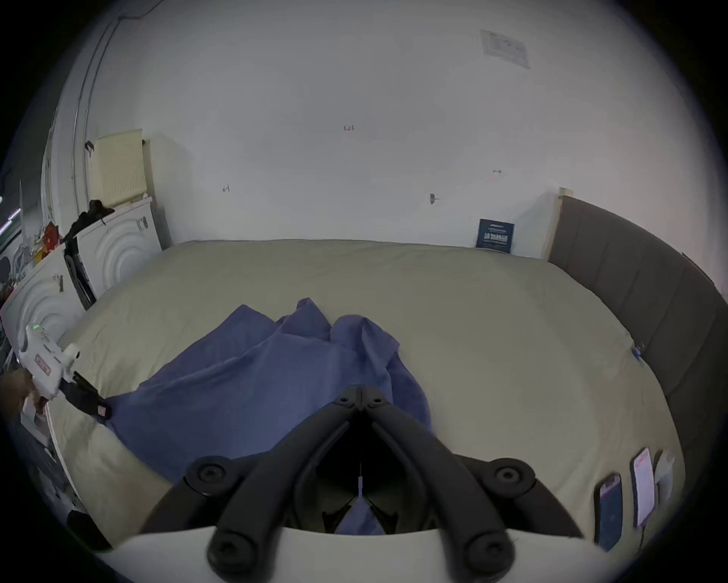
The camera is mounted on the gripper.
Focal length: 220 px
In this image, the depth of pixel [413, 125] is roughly 649mm.
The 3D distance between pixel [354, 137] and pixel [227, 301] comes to 733mm.
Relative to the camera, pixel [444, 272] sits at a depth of 617mm.
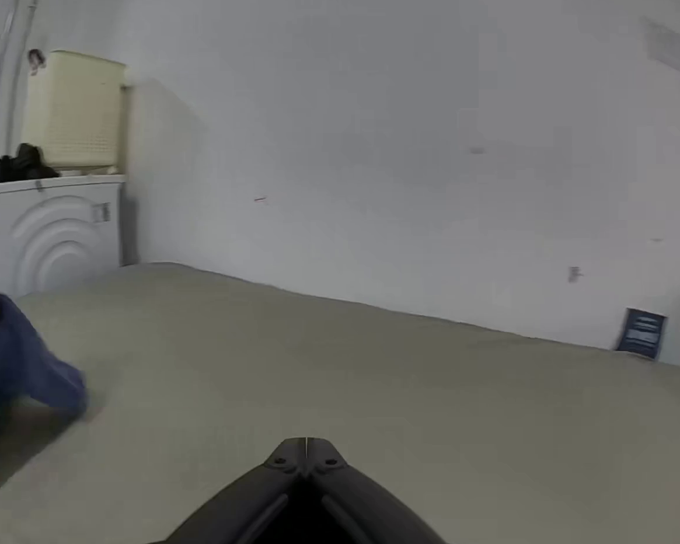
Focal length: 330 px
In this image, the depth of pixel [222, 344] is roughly 587mm.
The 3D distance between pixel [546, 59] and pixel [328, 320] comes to 943mm.
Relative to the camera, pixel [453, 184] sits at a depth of 856mm.
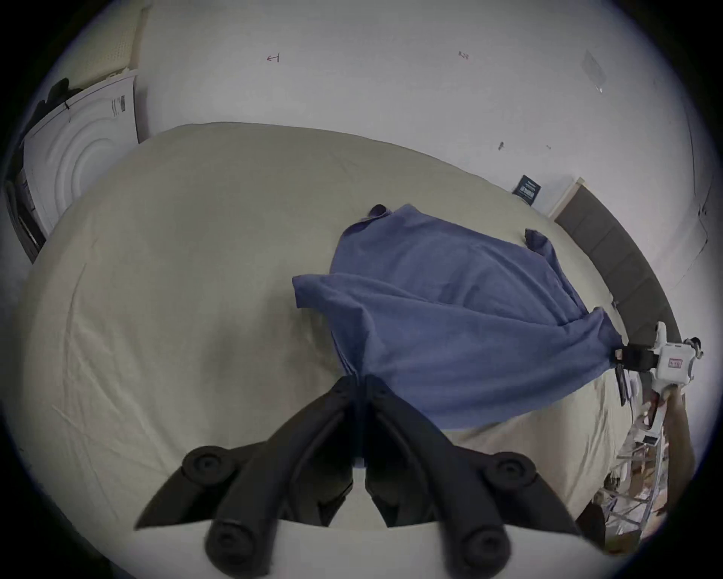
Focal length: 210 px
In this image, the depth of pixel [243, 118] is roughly 557mm.
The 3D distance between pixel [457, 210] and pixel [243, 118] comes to 835mm.
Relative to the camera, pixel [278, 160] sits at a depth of 365mm.
